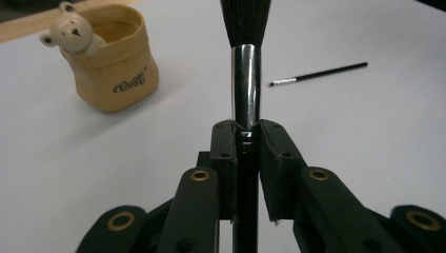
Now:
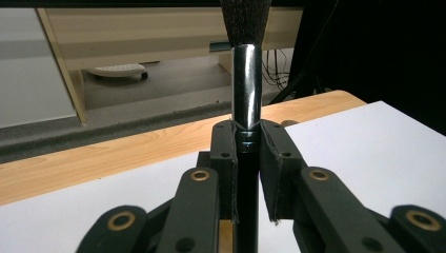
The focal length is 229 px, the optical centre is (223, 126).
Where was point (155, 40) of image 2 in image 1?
out of view
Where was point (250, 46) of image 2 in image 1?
moved
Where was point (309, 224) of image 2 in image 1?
on the gripper
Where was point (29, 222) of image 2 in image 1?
out of view
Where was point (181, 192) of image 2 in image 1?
on the gripper
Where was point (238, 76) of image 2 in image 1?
on the gripper
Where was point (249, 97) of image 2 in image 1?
moved
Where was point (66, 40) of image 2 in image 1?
out of view
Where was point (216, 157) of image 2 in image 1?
on the gripper
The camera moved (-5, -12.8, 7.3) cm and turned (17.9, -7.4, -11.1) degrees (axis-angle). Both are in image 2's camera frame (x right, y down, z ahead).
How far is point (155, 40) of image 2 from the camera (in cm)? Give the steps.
Match in image 1: out of view, so can't triangulate
Depth ≈ 125.3 cm
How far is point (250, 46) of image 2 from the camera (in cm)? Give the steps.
Match in image 1: it moved, so can't triangulate
Depth ≈ 8.9 cm
